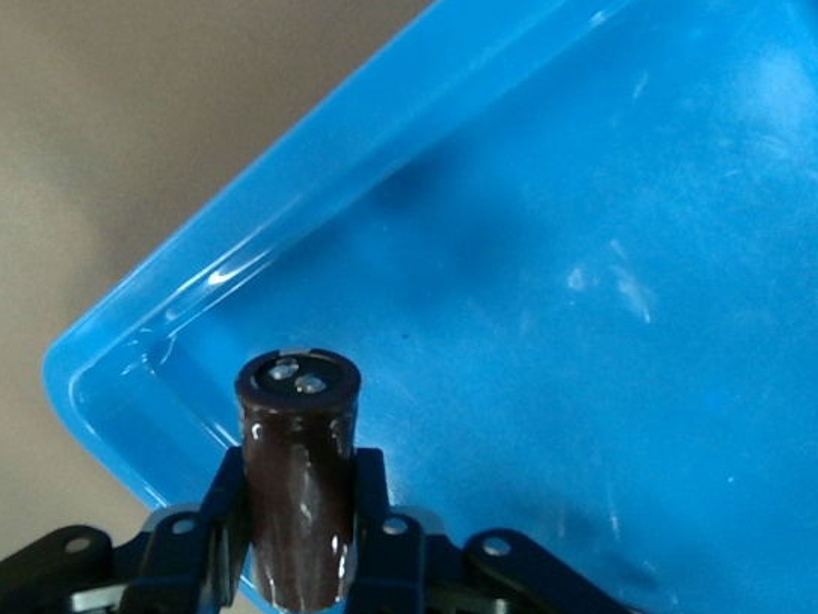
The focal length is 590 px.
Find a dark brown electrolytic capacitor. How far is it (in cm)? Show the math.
Location: (296, 394)
Endpoints: (248, 481), (353, 481)
Apparent size = 353 − 248 = 105 px
Physical size ≈ 2.4 cm
Distance = focal length × physical size / apparent size = 590 × 2.4 / 105 = 13.5 cm
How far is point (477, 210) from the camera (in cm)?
14.4
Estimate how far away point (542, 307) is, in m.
0.152
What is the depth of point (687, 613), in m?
0.196
